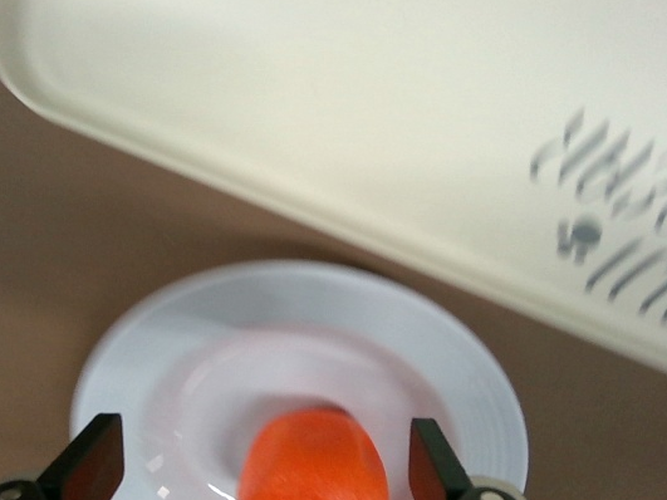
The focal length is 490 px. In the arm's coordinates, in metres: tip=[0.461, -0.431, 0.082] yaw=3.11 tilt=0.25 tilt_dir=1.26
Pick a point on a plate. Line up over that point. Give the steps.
Plate: pixel (205, 354)
Where the gripper would land: (285, 344)
Gap right in the picture: about -0.038 m
Gap up in the picture: about -0.004 m
Picture right, in the arm's axes = (cos(yaw), sin(yaw)) = (cos(3.11), sin(3.11)) = (-1.000, 0.032)
Picture up, in the arm's axes = (-sin(yaw), cos(yaw)) = (-0.032, -1.000)
Move = gap right * picture right + gap up * picture up = -0.038 * (-1.000, 0.032) + (-0.004) * (-0.032, -1.000) = (0.038, 0.003) m
Target = tip + move = (0.461, -0.431) + (0.038, 0.003) = (0.499, -0.428) m
Length of the move = sqrt(0.038^2 + 0.003^2) = 0.038 m
Lined up already (within 0.02 m)? 0.038 >= 0.02, so no
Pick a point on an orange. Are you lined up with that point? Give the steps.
Orange: pixel (312, 480)
Where the gripper would land: (285, 344)
Gap right in the picture: about 0.013 m
Gap up in the picture: about -0.042 m
Picture right, in the arm's axes = (cos(yaw), sin(yaw)) = (cos(3.11), sin(3.11)) = (-1.000, 0.032)
Picture up, in the arm's axes = (-sin(yaw), cos(yaw)) = (-0.032, -1.000)
Move = gap right * picture right + gap up * picture up = 0.013 * (-1.000, 0.032) + (-0.042) * (-0.032, -1.000) = (-0.012, 0.042) m
Target = tip + move = (0.461, -0.431) + (-0.012, 0.042) = (0.449, -0.389) m
Length of the move = sqrt((-0.012)^2 + 0.042^2) = 0.044 m
Lined up (within 0.02 m)? 0.044 >= 0.02, so no
